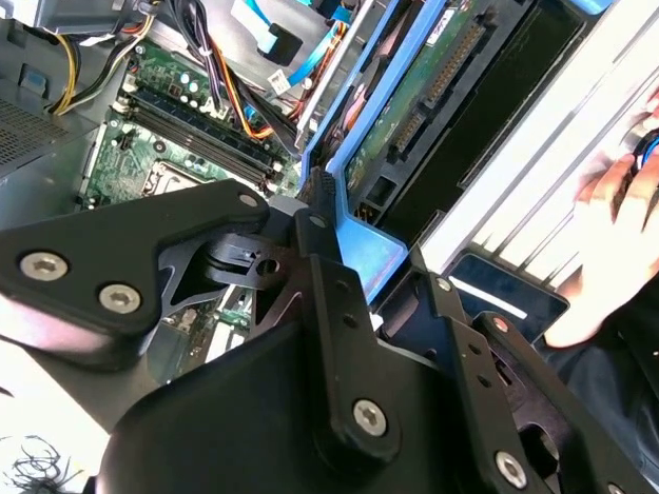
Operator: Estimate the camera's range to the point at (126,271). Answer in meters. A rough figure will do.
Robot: about 0.07 m
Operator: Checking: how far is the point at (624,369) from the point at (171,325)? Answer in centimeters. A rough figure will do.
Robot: about 58 cm
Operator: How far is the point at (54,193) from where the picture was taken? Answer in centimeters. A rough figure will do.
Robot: about 36 cm
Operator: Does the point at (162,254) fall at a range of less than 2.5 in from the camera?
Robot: no
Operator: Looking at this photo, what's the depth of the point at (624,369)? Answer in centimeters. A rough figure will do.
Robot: about 55 cm
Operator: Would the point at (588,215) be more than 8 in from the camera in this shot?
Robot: yes
